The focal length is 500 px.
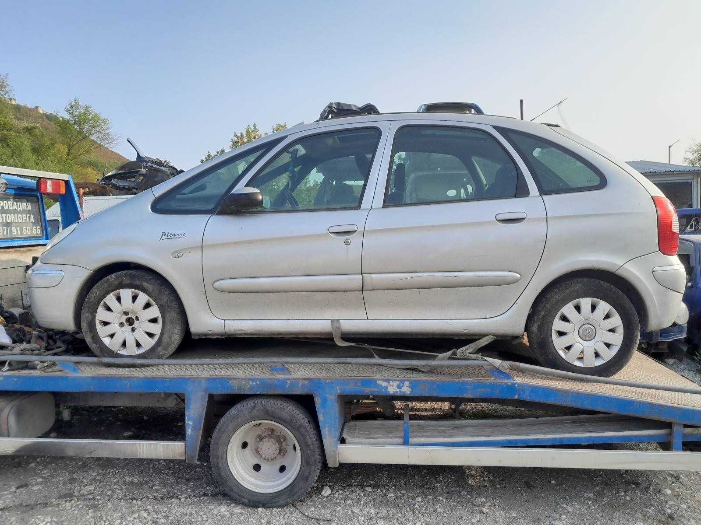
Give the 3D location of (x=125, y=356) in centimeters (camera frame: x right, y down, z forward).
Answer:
(-142, 60, 312)

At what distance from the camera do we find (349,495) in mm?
3039

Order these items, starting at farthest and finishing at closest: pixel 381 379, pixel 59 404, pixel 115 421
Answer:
pixel 115 421 > pixel 59 404 > pixel 381 379

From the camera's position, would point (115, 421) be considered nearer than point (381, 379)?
No

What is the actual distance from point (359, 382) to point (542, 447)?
1.14 meters

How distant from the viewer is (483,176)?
3078 millimetres

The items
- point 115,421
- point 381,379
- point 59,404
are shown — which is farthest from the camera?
point 115,421

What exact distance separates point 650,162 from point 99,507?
24990mm

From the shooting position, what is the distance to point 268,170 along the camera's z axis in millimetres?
3268

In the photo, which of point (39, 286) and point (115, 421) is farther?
point (115, 421)

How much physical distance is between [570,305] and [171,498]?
8.74 ft

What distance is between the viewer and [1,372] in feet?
9.86

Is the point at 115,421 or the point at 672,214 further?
the point at 115,421

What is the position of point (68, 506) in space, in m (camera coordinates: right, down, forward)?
(-1.67, 1.45, 2.94)

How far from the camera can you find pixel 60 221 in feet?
16.6

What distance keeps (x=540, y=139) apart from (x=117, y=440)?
323 cm

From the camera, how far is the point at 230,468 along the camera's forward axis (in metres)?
2.90

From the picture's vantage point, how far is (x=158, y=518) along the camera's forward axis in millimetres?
2799

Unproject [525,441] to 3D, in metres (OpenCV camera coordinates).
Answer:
(0.99, 1.01, 2.78)

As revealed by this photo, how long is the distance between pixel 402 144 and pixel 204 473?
2560 millimetres

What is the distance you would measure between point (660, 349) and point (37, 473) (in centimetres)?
482

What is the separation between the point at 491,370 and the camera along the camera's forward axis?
2865 mm

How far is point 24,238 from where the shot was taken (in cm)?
444
